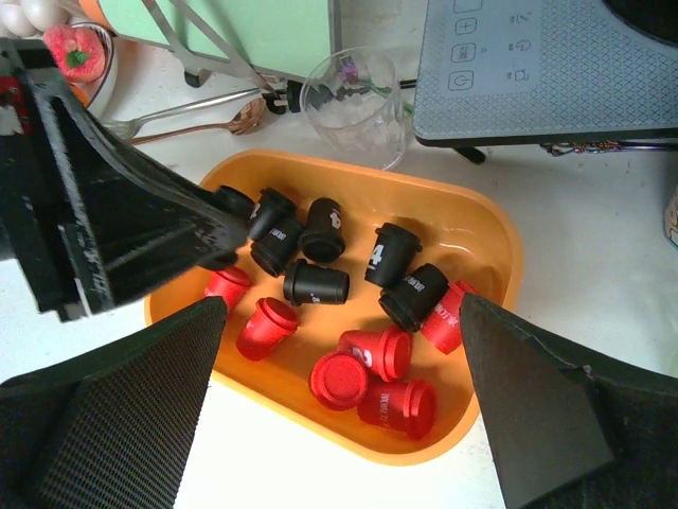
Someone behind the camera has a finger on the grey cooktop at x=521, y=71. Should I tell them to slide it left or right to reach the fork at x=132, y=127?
Left.

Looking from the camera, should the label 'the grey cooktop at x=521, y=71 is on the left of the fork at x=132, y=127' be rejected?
Yes.

